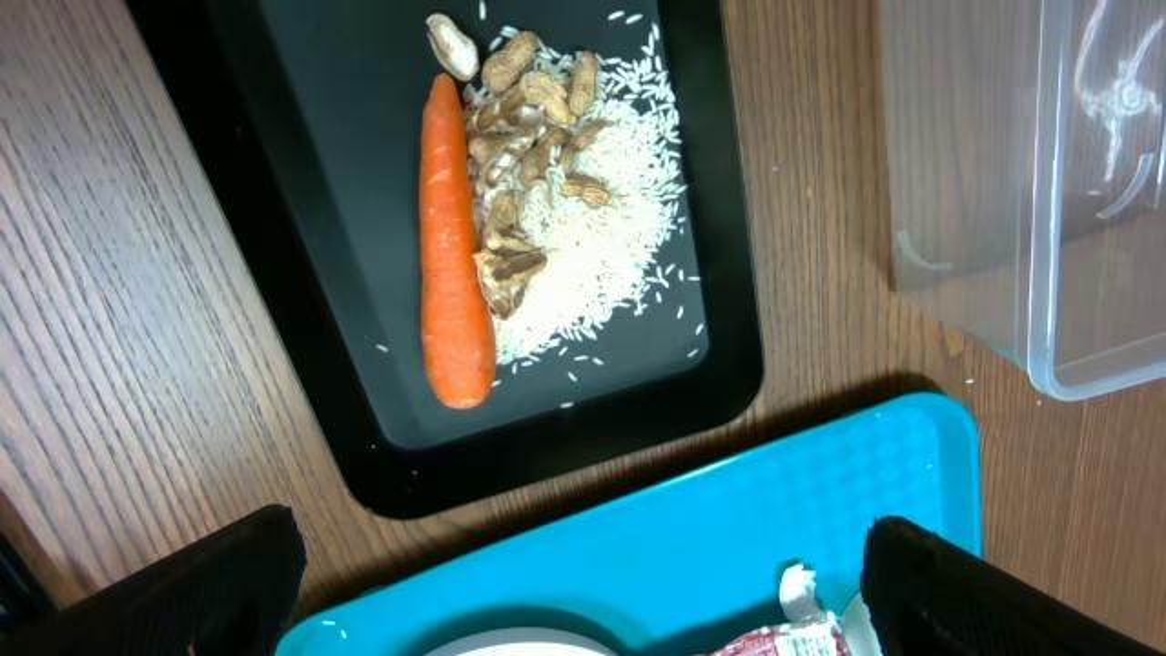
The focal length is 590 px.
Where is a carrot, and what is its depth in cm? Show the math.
Pixel: (456, 316)
Edge pixels: (428, 101), (466, 407)
Size in the image = √((466 − 428)² + (407 − 101)²) = 308 px
True size ≈ 12.4 cm
Distance = focal length × true size ÷ size in the image = 590 × 12.4 ÷ 308 = 23.8 cm
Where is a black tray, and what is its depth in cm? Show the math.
Pixel: (310, 153)
Edge pixels: (247, 261), (742, 197)
Size in the image = √((742 − 247)² + (261 − 197)²) = 499 px
True size ≈ 19.4 cm
Distance = focal length × true size ÷ size in the image = 590 × 19.4 ÷ 499 = 22.9 cm
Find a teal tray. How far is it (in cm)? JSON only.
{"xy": [645, 574], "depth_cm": 34.5}
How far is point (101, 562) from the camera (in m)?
0.278
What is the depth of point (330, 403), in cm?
25.0
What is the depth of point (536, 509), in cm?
31.6
